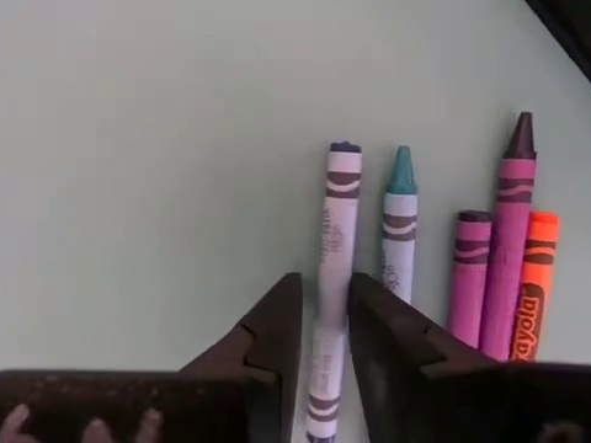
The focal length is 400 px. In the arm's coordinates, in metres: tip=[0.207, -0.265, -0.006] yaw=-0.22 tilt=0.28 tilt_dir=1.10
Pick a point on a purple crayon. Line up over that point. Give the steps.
Purple crayon: pixel (517, 167)
Going straight down, the gripper lands at: (319, 290)
Offset right in the picture ~ 0.044 m
Offset up in the picture ~ 0.033 m
Picture right, in the arm's axes = (cos(yaw), sin(yaw)) = (cos(-0.22), sin(-0.22)) = (0.976, -0.218)
Picture up, in the arm's axes = (-sin(yaw), cos(yaw)) = (0.218, 0.976)
Move = offset right * picture right + offset up * picture up = 0.044 * (0.976, -0.218) + 0.033 * (0.218, 0.976) = (0.050, 0.023) m
Target = tip + move = (0.207, -0.265) + (0.050, 0.023) = (0.257, -0.242) m
Distance to move = sqrt(0.050**2 + 0.023**2) = 0.055 m
Lined up before moving (within 0.02 m)? 0.055 >= 0.02, so no
